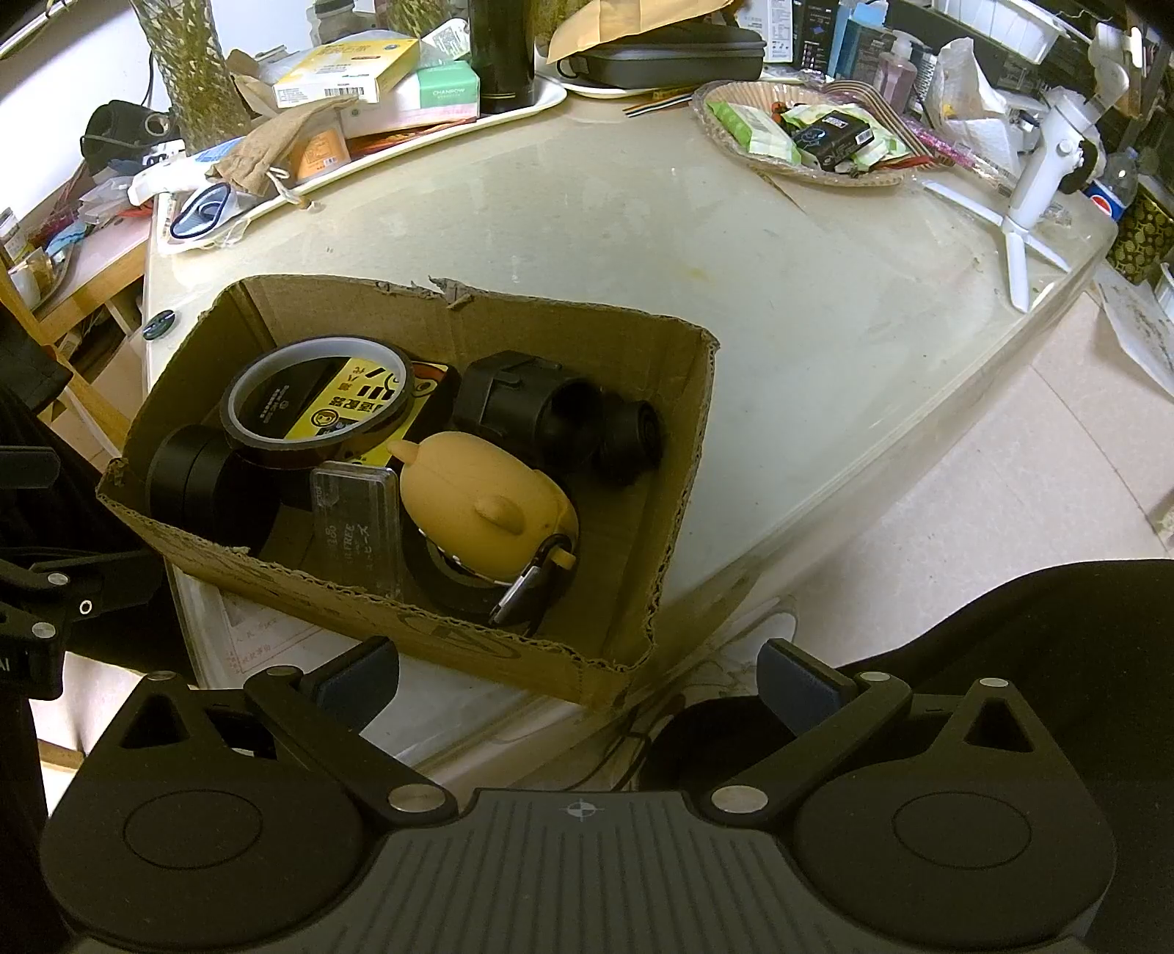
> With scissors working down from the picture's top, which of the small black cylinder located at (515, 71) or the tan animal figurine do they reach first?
The small black cylinder.
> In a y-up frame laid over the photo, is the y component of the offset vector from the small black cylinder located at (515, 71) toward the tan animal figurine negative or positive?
Negative.
